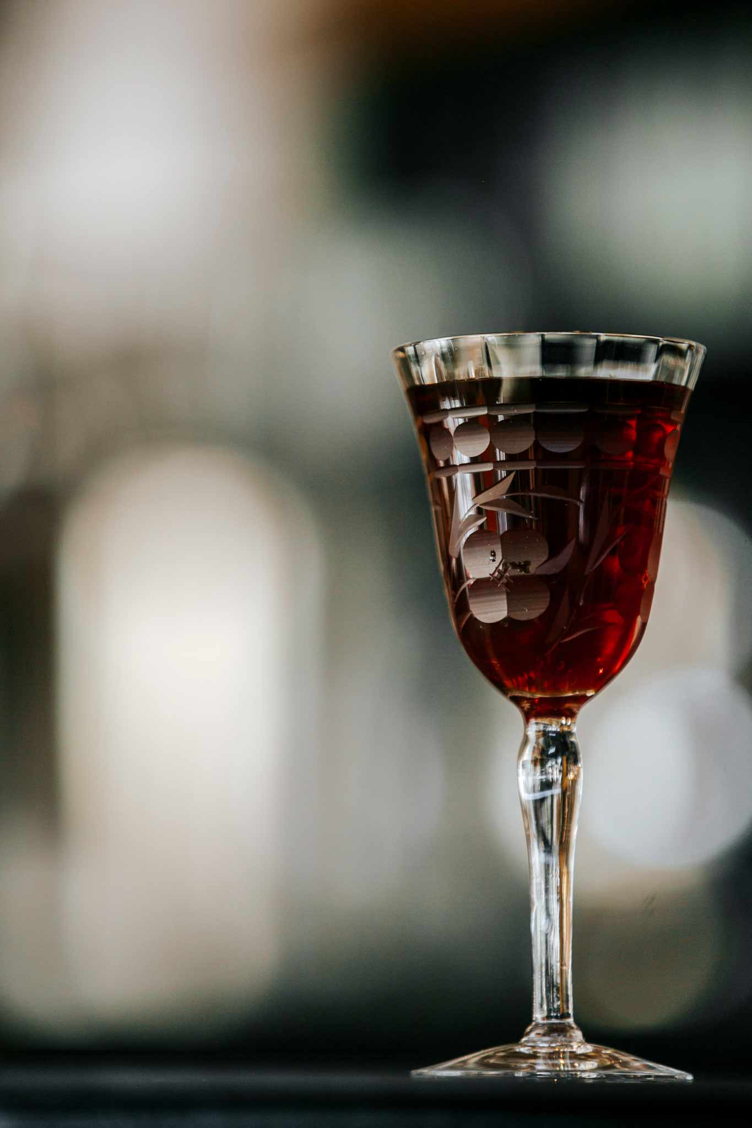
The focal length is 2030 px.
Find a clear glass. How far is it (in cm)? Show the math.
Location: (550, 586)
Edge pixels: (545, 333), (556, 1077)
Size in the image = √((556 - 545)² + (1077 - 333)²) = 744 px
Real size ≈ 15.2 cm
Distance = focal length × real size / size in the image = 2030 × 15.2 / 744 = 41.5 cm
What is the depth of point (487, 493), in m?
0.42
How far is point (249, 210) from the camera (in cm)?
61.4
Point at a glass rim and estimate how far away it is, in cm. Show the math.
Location: (545, 334)
Edge pixels: (391, 350), (698, 341)
Size in the image = √((698 - 391)² + (350 - 341)²) = 307 px
Real size ≈ 6.2 cm
Distance = focal length × real size / size in the image = 2030 × 6.2 / 307 = 41.0 cm
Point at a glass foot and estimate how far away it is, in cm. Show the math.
Location: (555, 1062)
Edge pixels: (413, 1070), (690, 1075)
Size in the image = √((690 - 413)² + (1075 - 1070)²) = 277 px
Real size ≈ 5.4 cm
Distance = focal length × real size / size in the image = 2030 × 5.4 / 277 = 39.6 cm
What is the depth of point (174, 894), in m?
0.60
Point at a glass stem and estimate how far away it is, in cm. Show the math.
Location: (551, 868)
Edge pixels: (549, 720), (551, 1040)
Size in the image = √((551 - 549)² + (1040 - 720)²) = 320 px
Real size ≈ 6.5 cm
Distance = focal length × real size / size in the image = 2030 × 6.5 / 320 = 41.2 cm
